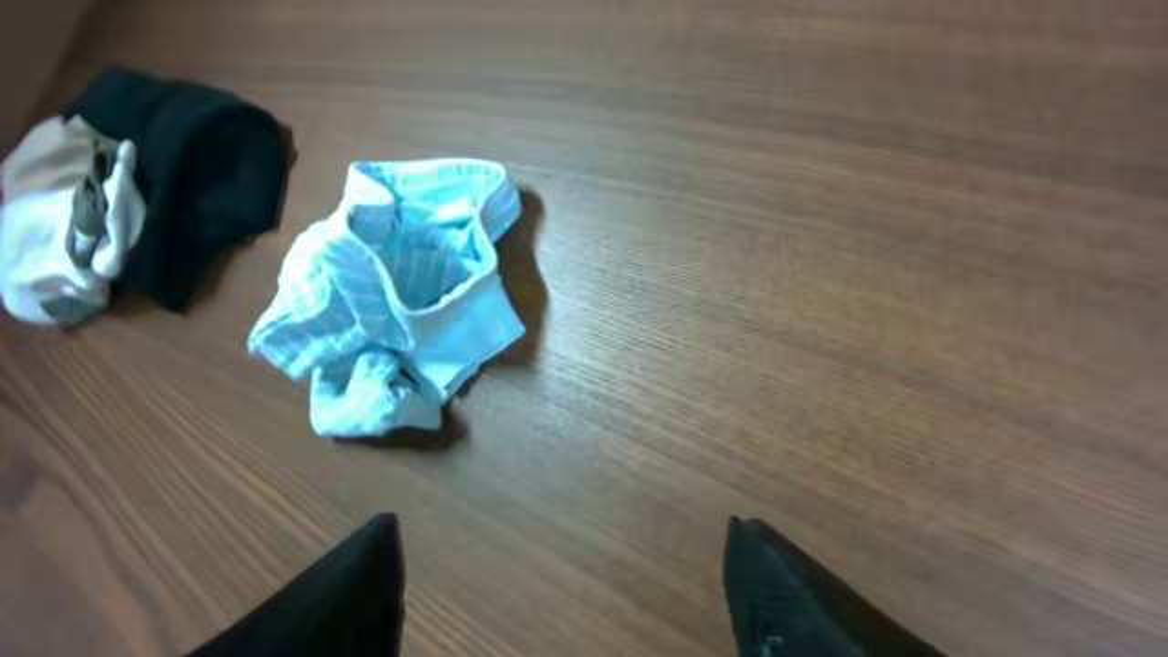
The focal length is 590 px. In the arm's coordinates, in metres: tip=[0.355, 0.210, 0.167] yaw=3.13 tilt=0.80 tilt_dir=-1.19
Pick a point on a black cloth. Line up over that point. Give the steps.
Black cloth: at (212, 154)
Where the gripper would land: (730, 523)
Error right in the picture ≈ -0.334 m
Error up in the picture ≈ 0.240 m
Picture right, in the arm's axes = (cos(yaw), sin(yaw)) = (cos(3.13), sin(3.13)) = (-1.000, 0.012)
Picture up, in the arm's axes = (-sin(yaw), cos(yaw)) = (-0.012, -1.000)
Move = error right × picture right + error up × picture up = -0.334 × (-1.000, 0.012) + 0.240 × (-0.012, -1.000) = (0.331, -0.244) m
Target = tip + move = (0.355, 0.210) + (0.331, -0.244) = (0.686, -0.034) m
Distance to move = √(0.331² + (-0.244)²) = 0.411 m
Lined up before the move (within 0.02 m)? 0.411 ≥ 0.02, so no
